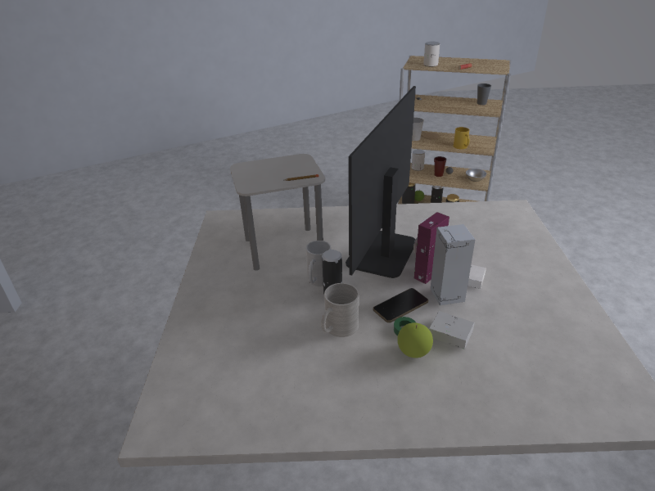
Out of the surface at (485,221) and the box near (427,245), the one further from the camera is the surface at (485,221).
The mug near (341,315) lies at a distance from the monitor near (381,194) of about 1.2 ft.
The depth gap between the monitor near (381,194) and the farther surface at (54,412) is 2.5 ft.
